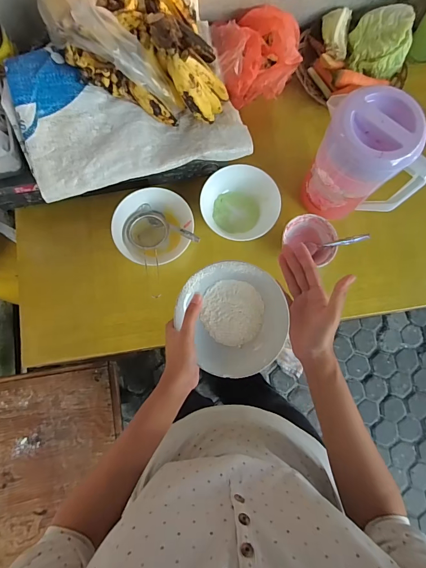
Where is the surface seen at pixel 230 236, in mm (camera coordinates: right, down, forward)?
(33, -87, 636)

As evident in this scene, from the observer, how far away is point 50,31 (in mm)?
528

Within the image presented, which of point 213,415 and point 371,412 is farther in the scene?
point 371,412

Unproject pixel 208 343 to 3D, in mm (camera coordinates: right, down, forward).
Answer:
(-6, 78, 448)

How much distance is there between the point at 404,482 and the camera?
51.88 inches

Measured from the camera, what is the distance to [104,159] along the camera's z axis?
53.7cm

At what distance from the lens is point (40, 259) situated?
64.7 centimetres

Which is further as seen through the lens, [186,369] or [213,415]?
[213,415]

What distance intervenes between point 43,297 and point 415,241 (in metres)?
0.698

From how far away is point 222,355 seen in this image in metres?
0.445

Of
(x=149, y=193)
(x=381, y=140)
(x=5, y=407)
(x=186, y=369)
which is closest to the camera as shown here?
(x=186, y=369)

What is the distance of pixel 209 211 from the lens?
646mm

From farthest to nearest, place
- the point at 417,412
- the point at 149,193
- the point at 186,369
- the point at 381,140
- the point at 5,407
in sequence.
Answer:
the point at 417,412
the point at 5,407
the point at 149,193
the point at 381,140
the point at 186,369

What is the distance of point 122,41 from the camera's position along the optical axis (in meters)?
0.488

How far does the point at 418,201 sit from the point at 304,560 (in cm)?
62.5

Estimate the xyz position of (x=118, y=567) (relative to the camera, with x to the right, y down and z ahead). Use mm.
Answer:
(-66, 199, 242)

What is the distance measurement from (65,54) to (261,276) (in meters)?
0.466

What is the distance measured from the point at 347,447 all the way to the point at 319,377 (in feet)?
0.289

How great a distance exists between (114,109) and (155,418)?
481 mm

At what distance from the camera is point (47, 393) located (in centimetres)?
84.3

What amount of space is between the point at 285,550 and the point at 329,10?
88.2cm

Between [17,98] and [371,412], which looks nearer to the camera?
[17,98]

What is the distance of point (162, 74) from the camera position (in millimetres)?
531
